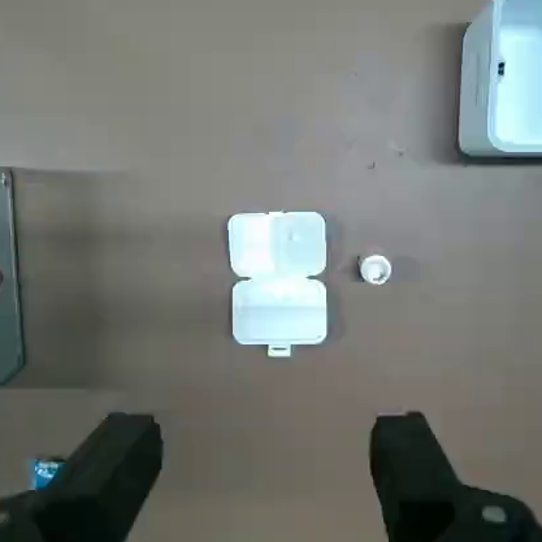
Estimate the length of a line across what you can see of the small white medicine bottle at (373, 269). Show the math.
Real size ≈ 3.7 cm
Endpoints: (358, 269), (391, 269)
Size in the image = 391 - 358 = 33 px
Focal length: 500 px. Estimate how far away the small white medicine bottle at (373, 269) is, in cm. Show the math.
Depth = focal length · real size / size in the image = 500 · 3.7 / 33 = 56.1 cm
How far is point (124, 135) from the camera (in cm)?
58.1
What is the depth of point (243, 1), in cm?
55.5
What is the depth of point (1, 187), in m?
0.567
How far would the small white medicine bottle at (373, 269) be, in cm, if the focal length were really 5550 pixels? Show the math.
Depth = focal length · real size / size in the image = 5550 · 3.7 / 33 = 622.3 cm
